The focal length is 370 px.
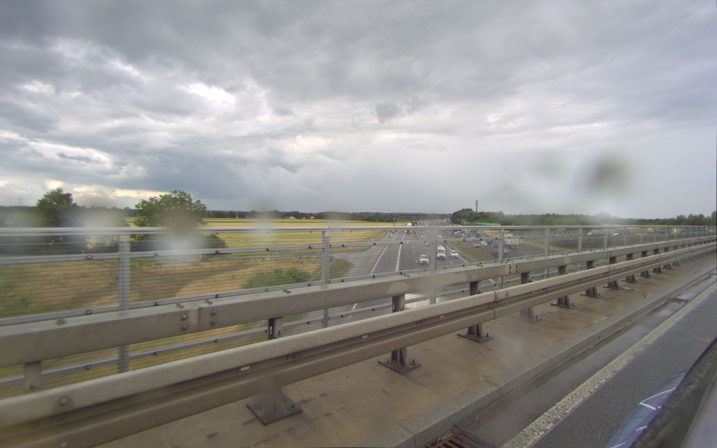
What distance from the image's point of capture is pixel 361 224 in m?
4.50

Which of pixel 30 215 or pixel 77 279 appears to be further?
pixel 30 215

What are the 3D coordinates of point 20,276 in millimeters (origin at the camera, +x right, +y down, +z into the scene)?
(-43469, 7108, 48329)

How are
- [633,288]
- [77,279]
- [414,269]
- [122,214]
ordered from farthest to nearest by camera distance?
[122,214]
[77,279]
[633,288]
[414,269]

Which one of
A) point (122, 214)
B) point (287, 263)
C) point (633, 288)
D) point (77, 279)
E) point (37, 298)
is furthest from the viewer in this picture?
point (122, 214)

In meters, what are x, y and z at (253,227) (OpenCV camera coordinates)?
(-0.97, 0.07, 3.59)

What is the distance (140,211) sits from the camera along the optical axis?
77.7m

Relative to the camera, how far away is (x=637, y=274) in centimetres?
864

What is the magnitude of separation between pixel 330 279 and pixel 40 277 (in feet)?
124

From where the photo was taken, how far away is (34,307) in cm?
3853

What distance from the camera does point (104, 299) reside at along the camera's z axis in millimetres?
39123

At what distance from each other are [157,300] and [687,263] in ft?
143

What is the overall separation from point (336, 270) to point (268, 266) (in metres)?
15.1

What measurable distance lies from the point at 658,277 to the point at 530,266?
6535mm

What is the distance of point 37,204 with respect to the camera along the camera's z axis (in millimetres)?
73795

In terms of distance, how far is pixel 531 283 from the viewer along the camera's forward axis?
7.61 meters

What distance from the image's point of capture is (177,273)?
191 ft

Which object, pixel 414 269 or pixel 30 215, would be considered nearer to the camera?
pixel 414 269

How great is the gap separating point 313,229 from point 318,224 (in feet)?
0.25

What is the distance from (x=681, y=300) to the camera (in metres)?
6.96

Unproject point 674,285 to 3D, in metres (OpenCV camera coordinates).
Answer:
(7.04, 1.40, 8.13)

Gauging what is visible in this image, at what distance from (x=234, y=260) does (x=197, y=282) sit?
22.5m

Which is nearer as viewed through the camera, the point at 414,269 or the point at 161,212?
the point at 414,269
